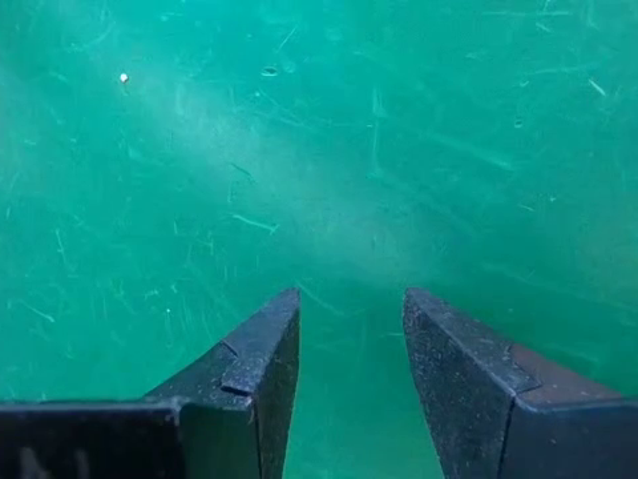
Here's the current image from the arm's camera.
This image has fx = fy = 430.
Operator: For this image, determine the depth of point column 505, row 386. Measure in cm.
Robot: 6.2 cm
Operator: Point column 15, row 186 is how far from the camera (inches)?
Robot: 7.5 in
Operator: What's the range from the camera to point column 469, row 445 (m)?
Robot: 0.074 m
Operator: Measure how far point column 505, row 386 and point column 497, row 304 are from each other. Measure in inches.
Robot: 2.2 in
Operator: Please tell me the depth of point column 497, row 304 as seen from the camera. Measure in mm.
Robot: 113 mm
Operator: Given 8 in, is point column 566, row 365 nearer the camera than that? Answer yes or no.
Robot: yes
